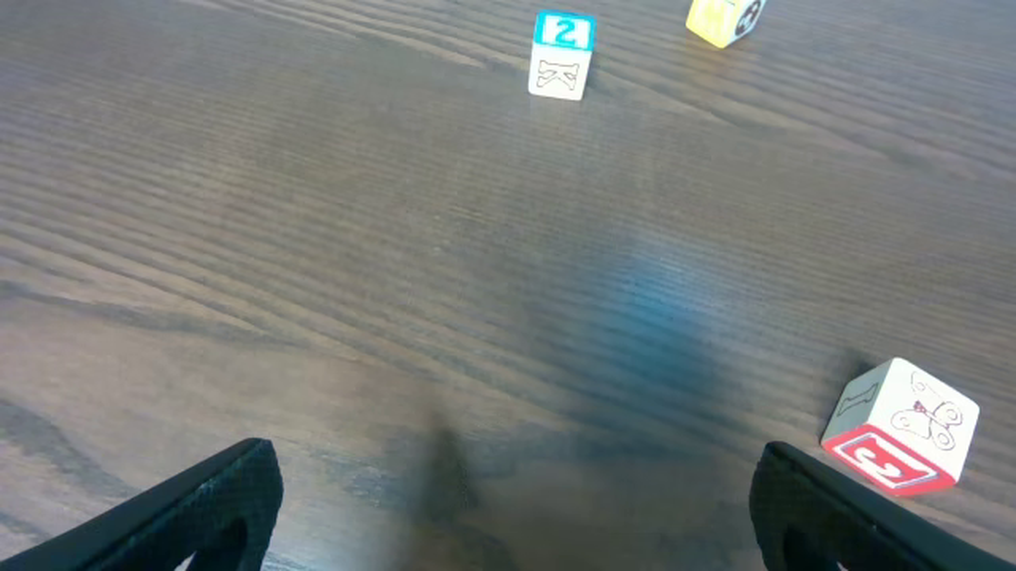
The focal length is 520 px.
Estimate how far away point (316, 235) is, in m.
0.22
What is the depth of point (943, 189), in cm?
26.1
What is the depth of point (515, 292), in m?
0.21
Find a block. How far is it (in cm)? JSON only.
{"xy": [897, 435], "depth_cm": 16.2}
